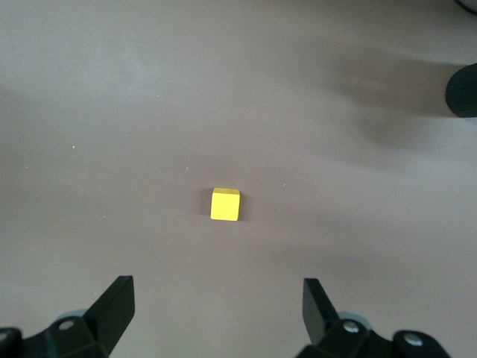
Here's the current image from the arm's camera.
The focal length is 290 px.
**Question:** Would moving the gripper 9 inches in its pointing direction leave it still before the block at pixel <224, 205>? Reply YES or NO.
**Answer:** YES.

